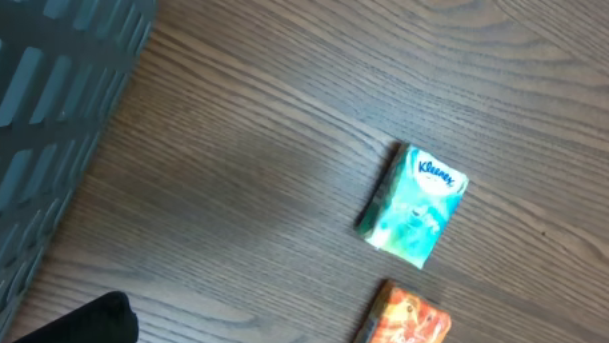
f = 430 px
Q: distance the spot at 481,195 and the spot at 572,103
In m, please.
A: 0.11 m
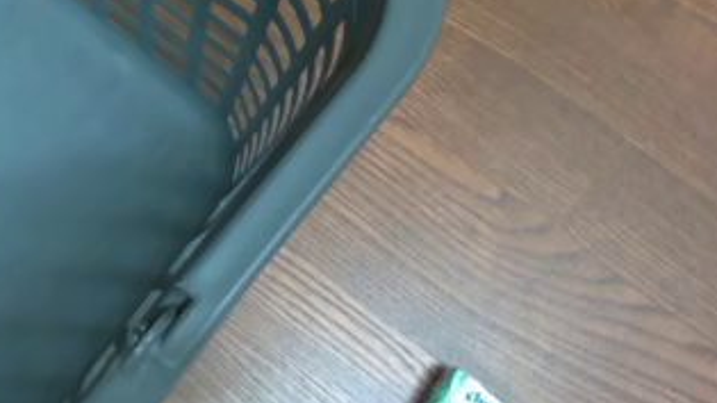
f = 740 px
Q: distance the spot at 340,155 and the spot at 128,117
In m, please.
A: 0.31 m
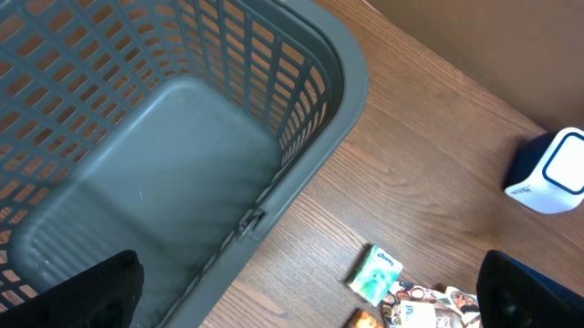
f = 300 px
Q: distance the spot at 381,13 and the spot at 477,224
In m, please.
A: 0.44 m
